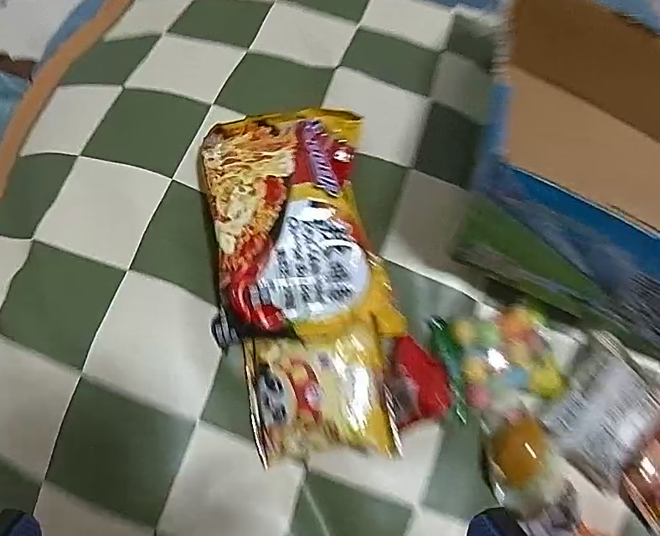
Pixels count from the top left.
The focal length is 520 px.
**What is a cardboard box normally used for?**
Storing or transporting items

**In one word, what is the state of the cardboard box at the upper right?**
Open

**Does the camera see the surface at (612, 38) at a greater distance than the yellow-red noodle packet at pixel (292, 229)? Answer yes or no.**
yes

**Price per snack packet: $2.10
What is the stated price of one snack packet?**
$2.10 per packet

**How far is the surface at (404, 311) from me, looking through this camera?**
Roughly 13.5 inches from the viewpoint.

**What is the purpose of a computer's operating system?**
An operating system manages the computer's hardware and provides services for running programs.

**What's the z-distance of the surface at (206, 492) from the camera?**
Roughly 11.3 inches.

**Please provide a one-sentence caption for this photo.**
Several packaged snacks and a cardboard box lie on a green and white checkered cloth.

